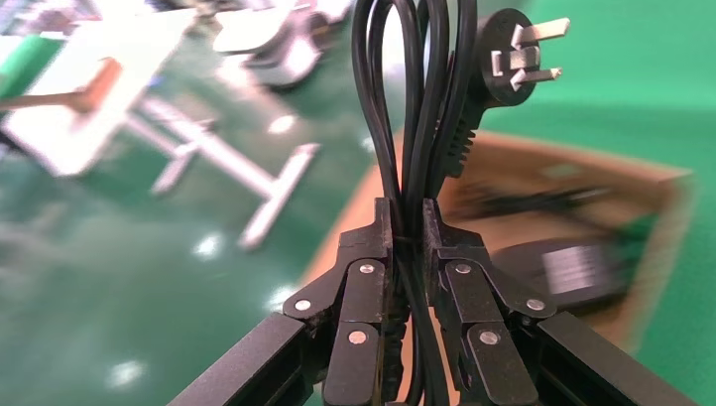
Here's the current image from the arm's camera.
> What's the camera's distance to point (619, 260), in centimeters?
The camera is 30.6 cm from point (619, 260).
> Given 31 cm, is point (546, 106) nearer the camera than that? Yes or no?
no
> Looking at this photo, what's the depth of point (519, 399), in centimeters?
It's roughly 7.9 cm from the lens.
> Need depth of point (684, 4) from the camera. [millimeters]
379 mm from the camera.
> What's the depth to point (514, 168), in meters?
The camera is 0.376 m from point (514, 168).
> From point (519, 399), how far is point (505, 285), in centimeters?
Somewhere around 4.0 cm.
